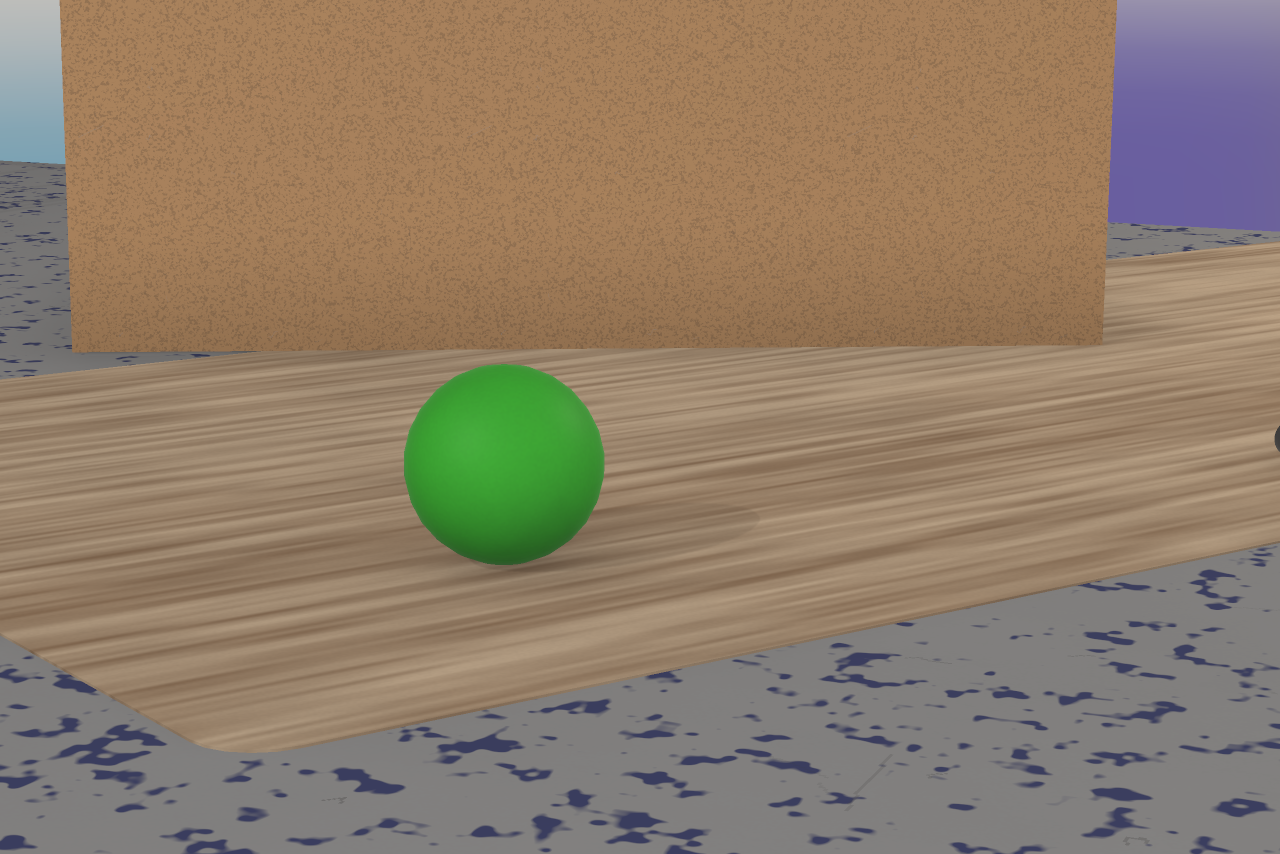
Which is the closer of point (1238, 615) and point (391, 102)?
point (1238, 615)

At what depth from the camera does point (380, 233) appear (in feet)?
2.464

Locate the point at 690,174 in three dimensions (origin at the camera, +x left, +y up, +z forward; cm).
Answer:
(-1.5, 7.3, 75.5)

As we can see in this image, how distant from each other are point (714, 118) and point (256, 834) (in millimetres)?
417

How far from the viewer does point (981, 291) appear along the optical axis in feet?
2.523

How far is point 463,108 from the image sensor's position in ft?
2.447

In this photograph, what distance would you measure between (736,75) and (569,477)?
0.276 m

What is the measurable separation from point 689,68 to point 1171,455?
0.201m

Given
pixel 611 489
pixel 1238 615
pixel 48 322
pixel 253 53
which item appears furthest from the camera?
pixel 48 322

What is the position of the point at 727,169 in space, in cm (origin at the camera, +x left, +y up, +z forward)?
(-2.5, 7.4, 75.6)

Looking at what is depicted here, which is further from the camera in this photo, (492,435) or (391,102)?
(391,102)

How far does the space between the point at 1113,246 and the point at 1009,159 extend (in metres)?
0.247

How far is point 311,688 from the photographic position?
1.430 feet

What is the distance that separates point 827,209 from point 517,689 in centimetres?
34.9

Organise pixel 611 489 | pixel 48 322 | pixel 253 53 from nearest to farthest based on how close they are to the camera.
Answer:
pixel 611 489, pixel 253 53, pixel 48 322

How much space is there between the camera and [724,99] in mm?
752

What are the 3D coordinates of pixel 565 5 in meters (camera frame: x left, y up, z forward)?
(0.021, 0.119, 0.742)

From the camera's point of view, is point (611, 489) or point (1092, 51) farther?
point (1092, 51)

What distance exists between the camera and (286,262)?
29.54 inches

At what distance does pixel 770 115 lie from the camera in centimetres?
75.4

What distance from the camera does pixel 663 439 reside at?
637 mm

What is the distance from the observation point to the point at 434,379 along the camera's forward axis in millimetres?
713

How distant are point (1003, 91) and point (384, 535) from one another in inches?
11.59
